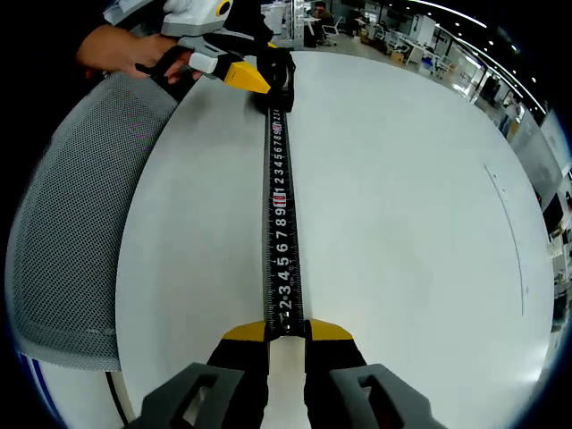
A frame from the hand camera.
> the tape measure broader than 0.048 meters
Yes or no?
No.
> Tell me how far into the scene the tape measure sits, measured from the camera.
Close to 0.115 meters.
